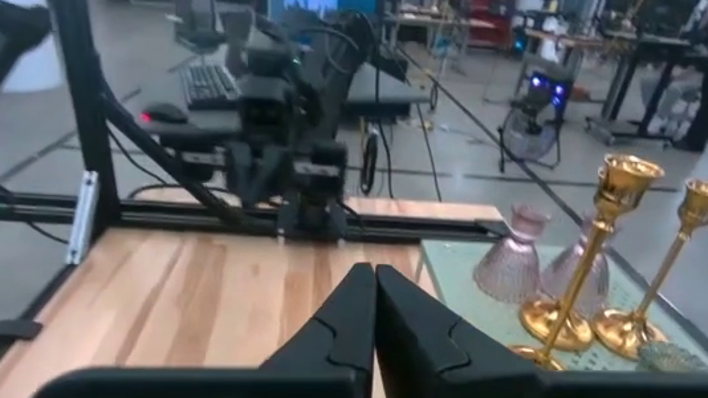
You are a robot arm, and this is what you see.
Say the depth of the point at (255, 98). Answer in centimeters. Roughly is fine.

about 44 centimeters

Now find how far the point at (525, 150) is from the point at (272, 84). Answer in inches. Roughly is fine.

about 136 inches

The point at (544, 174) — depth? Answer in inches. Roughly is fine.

about 133 inches

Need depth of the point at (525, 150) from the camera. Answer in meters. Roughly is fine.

about 3.57 meters

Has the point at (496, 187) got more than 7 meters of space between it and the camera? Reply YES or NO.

NO

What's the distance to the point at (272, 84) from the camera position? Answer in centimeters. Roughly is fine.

about 45 centimeters

